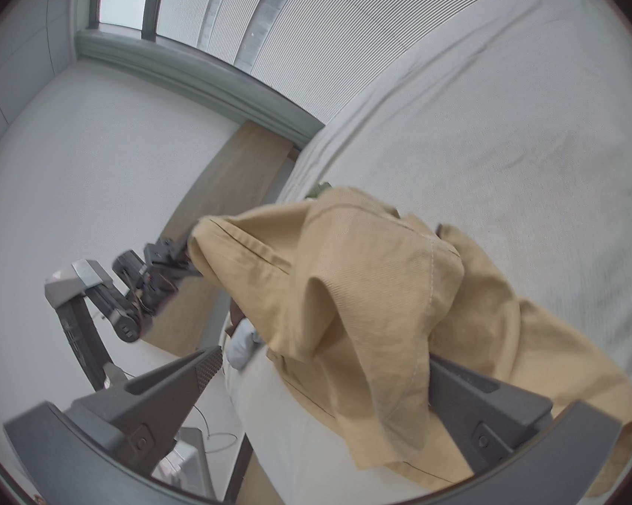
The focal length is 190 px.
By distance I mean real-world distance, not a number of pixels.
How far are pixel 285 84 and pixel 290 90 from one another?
0.047 meters

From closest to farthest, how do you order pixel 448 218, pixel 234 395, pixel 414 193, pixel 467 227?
pixel 467 227, pixel 448 218, pixel 414 193, pixel 234 395

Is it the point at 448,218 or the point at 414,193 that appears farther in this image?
the point at 414,193

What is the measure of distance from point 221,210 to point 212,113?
0.848 metres

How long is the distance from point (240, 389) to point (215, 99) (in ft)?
5.282

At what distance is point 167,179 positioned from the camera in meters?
0.884

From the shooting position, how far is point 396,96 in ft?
1.323

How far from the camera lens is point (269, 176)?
1.148 metres

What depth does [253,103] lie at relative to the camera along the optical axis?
1007mm

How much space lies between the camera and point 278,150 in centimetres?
122.3

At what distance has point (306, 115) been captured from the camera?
3.567 ft

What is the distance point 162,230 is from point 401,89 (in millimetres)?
1163

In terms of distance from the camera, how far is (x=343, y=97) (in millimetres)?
972

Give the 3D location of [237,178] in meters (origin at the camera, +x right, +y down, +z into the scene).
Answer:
(-0.465, -0.439, 1.045)

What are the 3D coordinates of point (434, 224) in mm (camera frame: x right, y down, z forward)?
(128, -31, 188)

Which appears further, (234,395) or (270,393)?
(234,395)

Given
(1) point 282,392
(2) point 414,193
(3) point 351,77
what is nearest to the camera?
(2) point 414,193

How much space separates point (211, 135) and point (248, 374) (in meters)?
1.395

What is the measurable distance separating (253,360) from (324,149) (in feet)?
2.611

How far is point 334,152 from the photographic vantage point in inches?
24.26

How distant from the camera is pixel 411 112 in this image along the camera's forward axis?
1.024 feet

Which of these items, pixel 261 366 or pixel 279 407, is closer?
pixel 279 407

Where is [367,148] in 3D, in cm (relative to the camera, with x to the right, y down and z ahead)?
(12.2, -24.1, 41.0)
